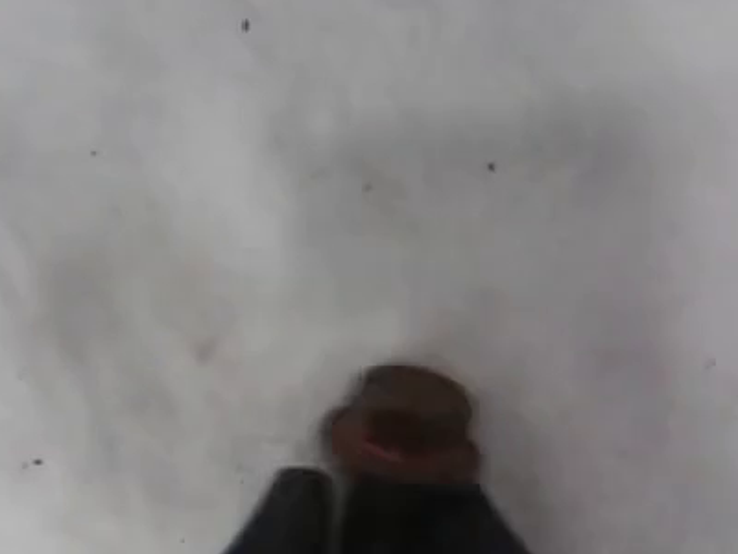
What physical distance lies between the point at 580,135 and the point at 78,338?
0.075 metres

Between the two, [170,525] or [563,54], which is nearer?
[563,54]

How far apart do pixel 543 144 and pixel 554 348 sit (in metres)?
0.025

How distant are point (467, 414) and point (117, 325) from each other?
51 millimetres

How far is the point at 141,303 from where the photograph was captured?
0.417 feet

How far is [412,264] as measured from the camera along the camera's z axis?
0.384 ft

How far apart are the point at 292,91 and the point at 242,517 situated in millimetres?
59

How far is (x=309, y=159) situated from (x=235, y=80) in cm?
1.4

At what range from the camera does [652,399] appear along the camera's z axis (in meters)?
0.112

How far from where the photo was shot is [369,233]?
11.8 centimetres

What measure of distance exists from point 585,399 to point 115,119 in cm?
7.2

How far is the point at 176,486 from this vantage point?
130 millimetres

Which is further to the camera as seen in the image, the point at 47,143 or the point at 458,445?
the point at 47,143

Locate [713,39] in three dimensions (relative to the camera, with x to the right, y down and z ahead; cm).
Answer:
(3.9, -2.7, 10.5)

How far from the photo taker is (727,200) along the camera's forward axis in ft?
0.351

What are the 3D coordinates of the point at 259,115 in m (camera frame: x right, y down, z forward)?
(-0.014, -0.021, 0.119)

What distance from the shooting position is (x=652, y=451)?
0.113 meters

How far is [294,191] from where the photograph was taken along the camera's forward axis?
0.392 ft

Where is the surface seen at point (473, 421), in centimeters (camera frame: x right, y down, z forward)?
(1.3, 1.9, 11.7)

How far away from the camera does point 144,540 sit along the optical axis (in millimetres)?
133
